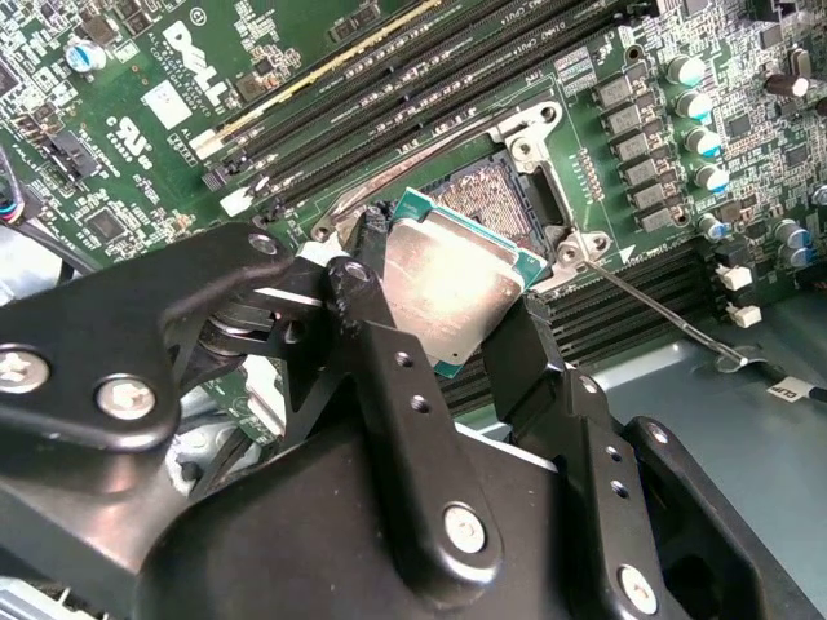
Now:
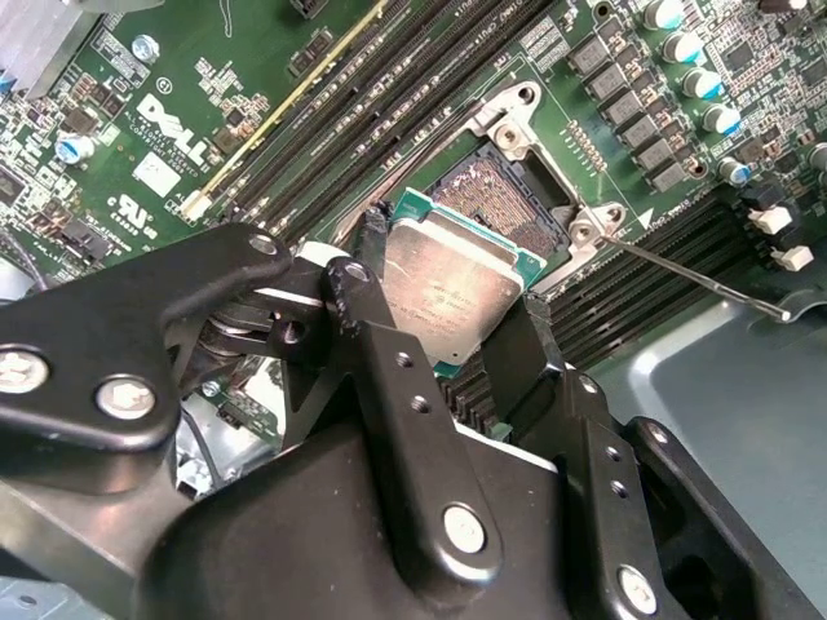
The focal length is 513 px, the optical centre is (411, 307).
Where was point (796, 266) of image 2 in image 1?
[746, 323]
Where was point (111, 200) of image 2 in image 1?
[111, 120]
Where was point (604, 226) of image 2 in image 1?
[588, 252]
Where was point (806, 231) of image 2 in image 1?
[758, 295]
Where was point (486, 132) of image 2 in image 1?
[504, 140]
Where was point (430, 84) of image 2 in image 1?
[463, 82]
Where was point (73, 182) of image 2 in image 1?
[73, 92]
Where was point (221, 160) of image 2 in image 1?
[239, 106]
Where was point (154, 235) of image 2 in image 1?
[149, 166]
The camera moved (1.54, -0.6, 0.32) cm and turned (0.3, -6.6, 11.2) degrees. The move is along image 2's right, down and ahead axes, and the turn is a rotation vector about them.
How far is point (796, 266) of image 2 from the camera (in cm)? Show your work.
Match in image 1: (746, 323)
Lens distortion: small
With the camera's turn undone = (746, 323) rotated by (-0.3, 6.6, -11.2) degrees = (834, 250)
Parallax in x = 834 − 796 = 38 px
Pixels from centre = 834 − 411 = 423 px
Depth = (focal length × move right − pixels from centre × move ahead) / parallax = (513 × 1.54 − 423 × 0.32) / 38 = (790.02 − 135.36) / 38 = 654.66 / 38 = 17.2 cm
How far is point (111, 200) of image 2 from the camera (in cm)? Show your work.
Match in image 1: (111, 120)
Lens distortion: small
With the camera's turn undone = (111, 120) rotated by (-0.3, 6.6, -11.2) degrees = (158, 187)
Parallax in x = 158 − 111 = 47 px
Pixels from centre = 158 − 411 = -253 px
Depth = (focal length × move right − pixels from centre × move ahead) / parallax = (513 × 1.54 − (-253) × 0.32) / 47 = (790.02 − (-80.96)) / 47 = 870.98 / 47 = 18.5 cm
